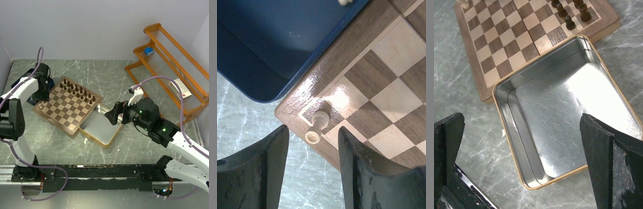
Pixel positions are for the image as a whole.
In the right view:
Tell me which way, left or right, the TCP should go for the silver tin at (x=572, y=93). Confirmed: right.
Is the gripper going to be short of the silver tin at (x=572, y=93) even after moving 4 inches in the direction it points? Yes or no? yes
